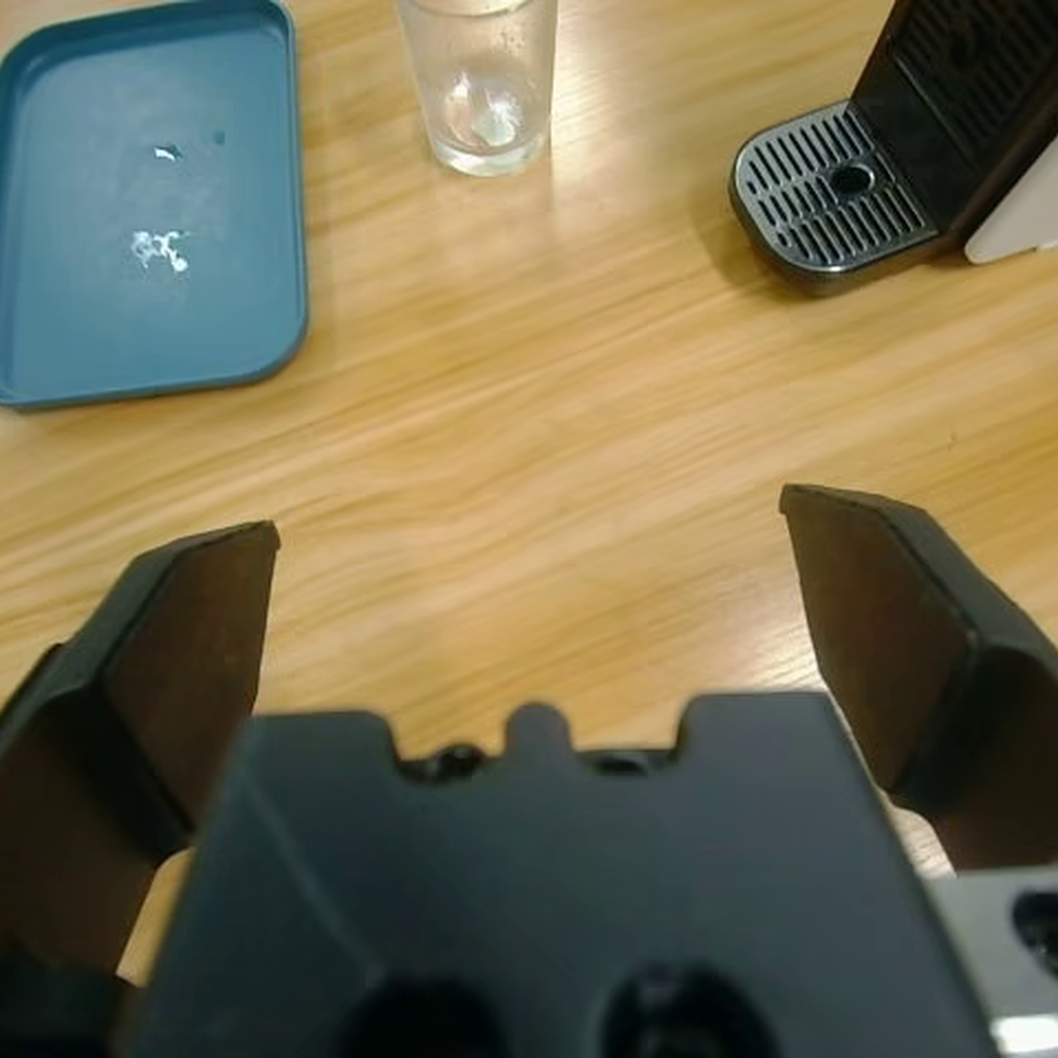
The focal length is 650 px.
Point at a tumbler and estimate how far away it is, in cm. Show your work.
Pixel: (479, 91)
Edge pixels: (417, 89), (552, 89)
Apparent span = 552 - 417 = 135 px
True span ≈ 6.3 cm
Distance from the camera = focal length · true span / apparent span = 650 · 6.3 / 135 = 30.3 cm
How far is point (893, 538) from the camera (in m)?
0.088
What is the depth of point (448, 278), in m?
0.326
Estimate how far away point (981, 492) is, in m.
0.293
